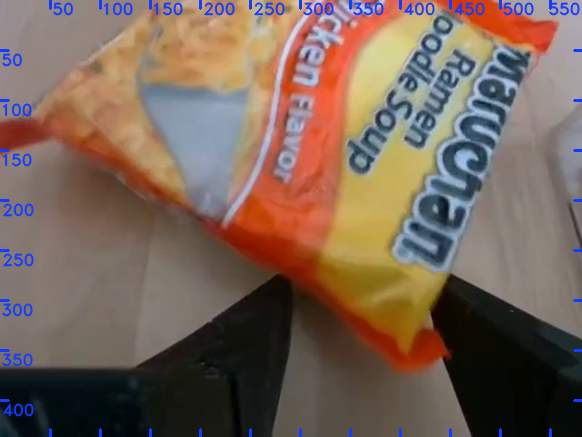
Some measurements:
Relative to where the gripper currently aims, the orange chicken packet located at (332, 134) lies 0.3 inches to the left and 1.6 inches up.
